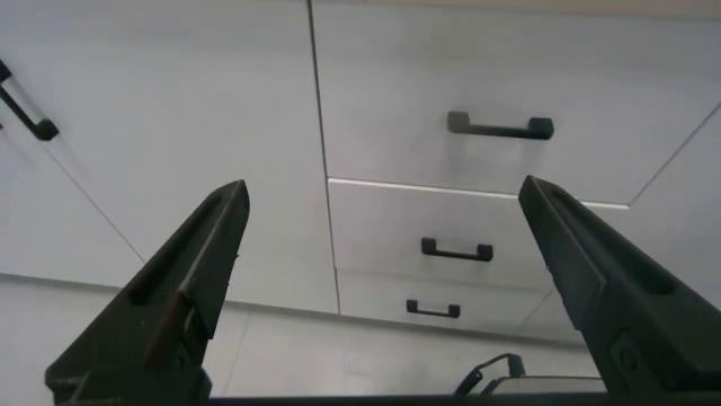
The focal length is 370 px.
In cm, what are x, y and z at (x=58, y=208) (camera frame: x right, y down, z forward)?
(-48.6, 0.2, 58.4)

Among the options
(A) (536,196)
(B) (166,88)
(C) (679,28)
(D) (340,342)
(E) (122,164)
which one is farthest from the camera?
(D) (340,342)

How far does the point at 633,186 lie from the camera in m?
0.422

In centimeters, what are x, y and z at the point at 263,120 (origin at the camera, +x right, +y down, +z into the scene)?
(-10.5, -9.5, 39.9)

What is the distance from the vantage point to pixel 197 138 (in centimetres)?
43.1

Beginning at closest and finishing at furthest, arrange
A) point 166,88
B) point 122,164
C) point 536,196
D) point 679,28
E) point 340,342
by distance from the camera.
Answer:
1. point 536,196
2. point 679,28
3. point 166,88
4. point 122,164
5. point 340,342

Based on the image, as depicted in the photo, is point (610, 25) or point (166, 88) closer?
point (610, 25)

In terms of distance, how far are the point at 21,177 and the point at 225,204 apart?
624 millimetres

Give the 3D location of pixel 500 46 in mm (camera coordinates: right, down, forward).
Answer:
(120, -136, 311)

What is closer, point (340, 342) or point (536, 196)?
point (536, 196)

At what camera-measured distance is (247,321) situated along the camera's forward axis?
89.1 centimetres

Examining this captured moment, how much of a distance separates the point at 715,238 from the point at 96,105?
31.04 inches

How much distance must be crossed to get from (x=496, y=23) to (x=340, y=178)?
244 millimetres

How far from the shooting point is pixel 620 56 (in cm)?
30.8

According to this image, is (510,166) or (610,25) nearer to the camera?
(610,25)

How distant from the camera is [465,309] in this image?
2.345 feet

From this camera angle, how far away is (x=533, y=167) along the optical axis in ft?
1.357

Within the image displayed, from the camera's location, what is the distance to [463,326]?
2.542 feet

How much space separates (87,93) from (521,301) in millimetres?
716

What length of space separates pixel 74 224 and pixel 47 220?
1.77 inches

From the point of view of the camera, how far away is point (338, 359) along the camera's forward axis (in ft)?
2.763

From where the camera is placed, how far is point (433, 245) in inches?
21.00

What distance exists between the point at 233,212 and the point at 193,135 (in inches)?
14.23
